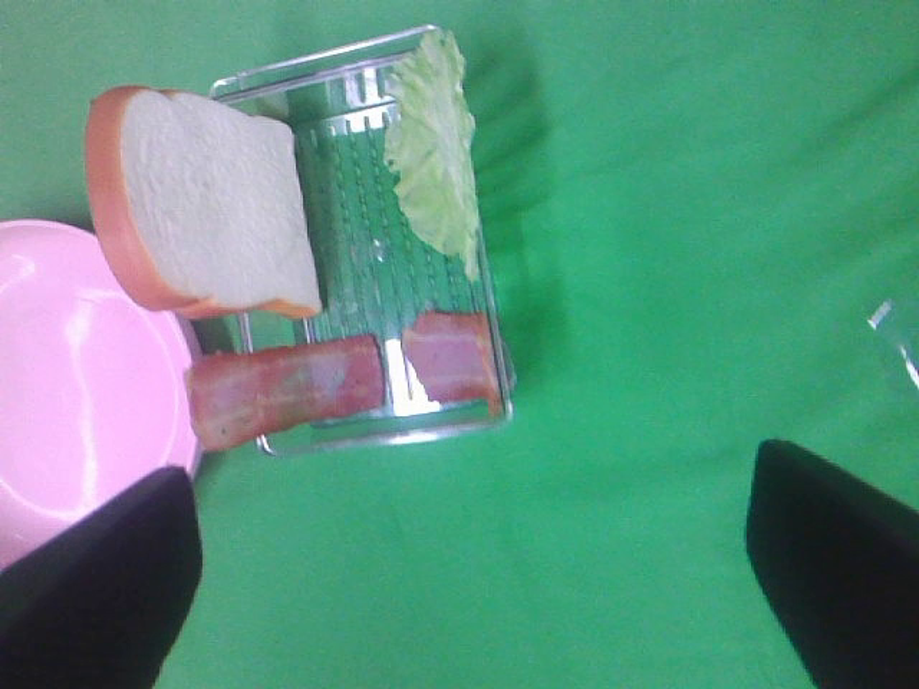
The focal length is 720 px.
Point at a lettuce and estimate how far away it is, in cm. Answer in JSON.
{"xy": [428, 142], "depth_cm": 37.2}
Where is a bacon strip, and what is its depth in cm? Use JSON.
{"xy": [244, 395], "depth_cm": 35.5}
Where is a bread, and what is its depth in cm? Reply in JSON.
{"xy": [193, 185], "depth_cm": 31.8}
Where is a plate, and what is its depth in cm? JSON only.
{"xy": [94, 365], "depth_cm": 43.4}
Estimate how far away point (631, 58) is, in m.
0.380
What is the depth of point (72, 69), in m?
0.446
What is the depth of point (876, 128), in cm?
35.6
